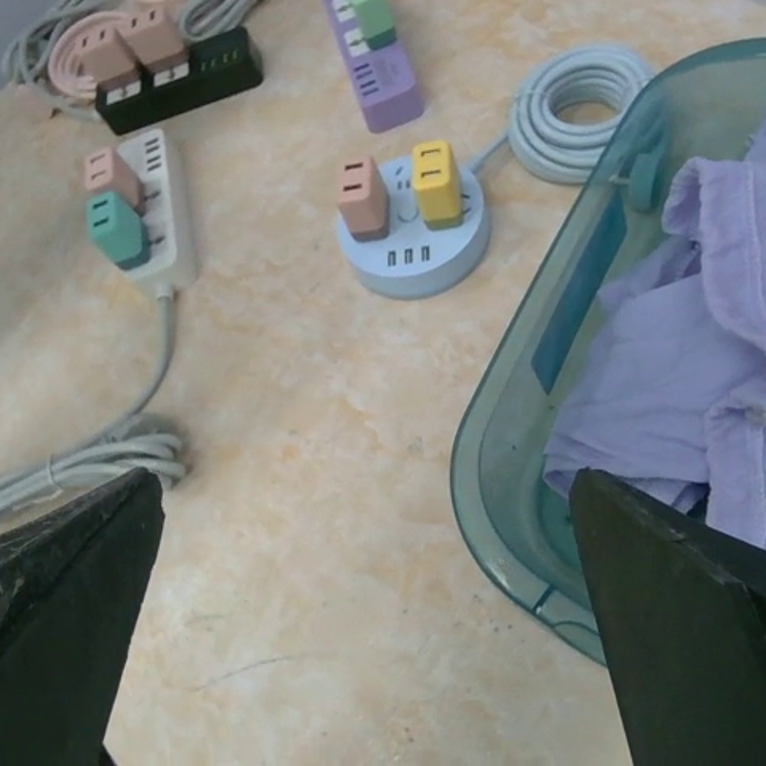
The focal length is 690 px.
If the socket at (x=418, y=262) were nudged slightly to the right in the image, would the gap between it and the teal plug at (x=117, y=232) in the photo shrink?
no

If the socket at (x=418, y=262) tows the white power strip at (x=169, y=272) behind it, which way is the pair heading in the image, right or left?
right

